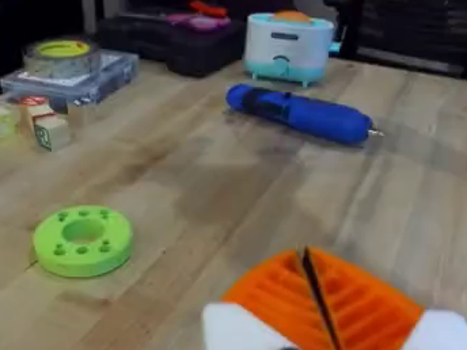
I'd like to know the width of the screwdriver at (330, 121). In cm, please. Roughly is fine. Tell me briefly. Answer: The screwdriver at (330, 121) has a width of 4 centimetres.
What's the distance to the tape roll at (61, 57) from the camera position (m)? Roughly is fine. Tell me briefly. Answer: The tape roll at (61, 57) sits 0.70 metres from the camera.
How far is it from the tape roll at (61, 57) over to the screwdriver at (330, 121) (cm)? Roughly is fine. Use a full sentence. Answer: A string stretched from the tape roll at (61, 57) to the screwdriver at (330, 121) would measure 38 centimetres.
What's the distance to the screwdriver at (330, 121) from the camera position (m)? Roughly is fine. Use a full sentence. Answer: The camera sees the screwdriver at (330, 121) at a depth of 0.62 metres.
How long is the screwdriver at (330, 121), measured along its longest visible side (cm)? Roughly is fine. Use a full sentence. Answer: In the real world, the longest dimension of the screwdriver at (330, 121) is about 22 centimetres.
